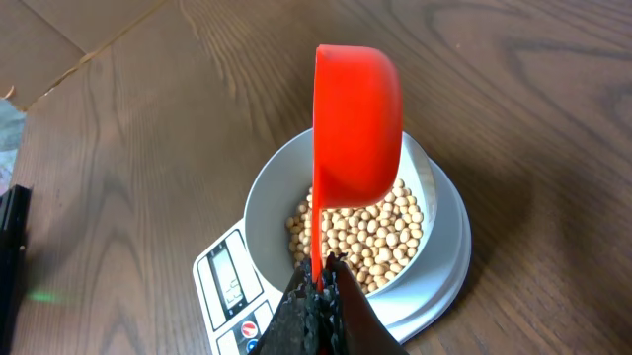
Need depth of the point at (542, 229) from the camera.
approx. 214mm
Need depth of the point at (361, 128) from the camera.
approx. 86mm
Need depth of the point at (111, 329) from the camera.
approx. 321mm
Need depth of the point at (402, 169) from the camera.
approx. 213mm
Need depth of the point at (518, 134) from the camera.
approx. 254mm
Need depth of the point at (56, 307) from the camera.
approx. 372mm
